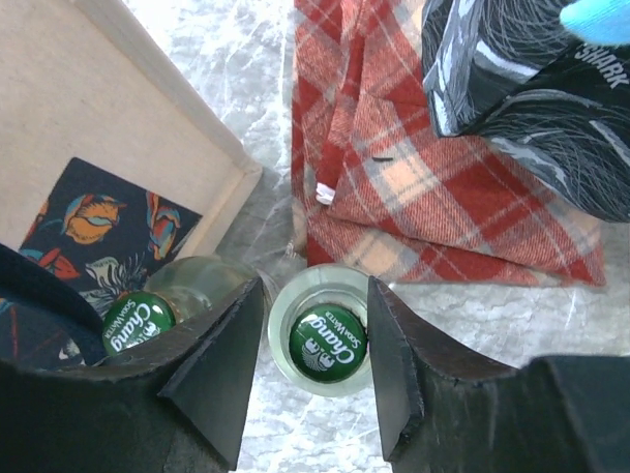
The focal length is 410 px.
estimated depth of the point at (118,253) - 0.212 meters
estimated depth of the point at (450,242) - 0.273 meters
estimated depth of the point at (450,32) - 0.188 meters
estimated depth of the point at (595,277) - 0.265 meters
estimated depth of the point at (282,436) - 0.295 meters
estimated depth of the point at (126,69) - 0.157 meters
